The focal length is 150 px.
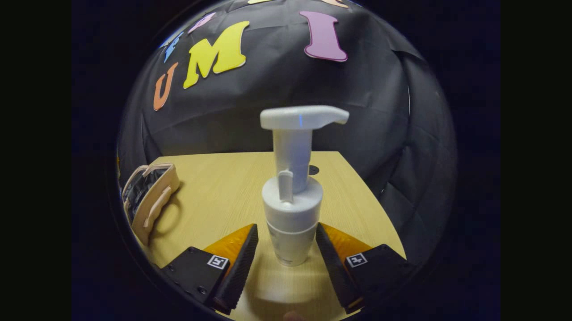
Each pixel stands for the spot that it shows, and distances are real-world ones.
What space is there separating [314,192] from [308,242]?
0.066 meters

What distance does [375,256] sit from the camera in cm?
6.6

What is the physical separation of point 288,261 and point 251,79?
64.0cm

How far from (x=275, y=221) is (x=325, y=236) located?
4.8 cm

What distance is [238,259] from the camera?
0.082 metres

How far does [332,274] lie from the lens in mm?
80

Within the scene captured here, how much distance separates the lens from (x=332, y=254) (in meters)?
0.088

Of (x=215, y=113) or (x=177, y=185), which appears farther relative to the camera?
(x=215, y=113)

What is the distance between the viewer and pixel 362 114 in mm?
524

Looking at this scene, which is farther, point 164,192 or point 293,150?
point 164,192

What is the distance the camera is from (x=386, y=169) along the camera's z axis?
2.195ft

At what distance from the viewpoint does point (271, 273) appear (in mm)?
161

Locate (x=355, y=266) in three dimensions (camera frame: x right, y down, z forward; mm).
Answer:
(43, 62, 62)

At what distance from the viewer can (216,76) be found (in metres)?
0.436

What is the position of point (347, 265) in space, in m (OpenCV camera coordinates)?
(0.040, 0.064, 0.067)

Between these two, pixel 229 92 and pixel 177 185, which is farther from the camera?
pixel 229 92

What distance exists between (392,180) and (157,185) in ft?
3.371

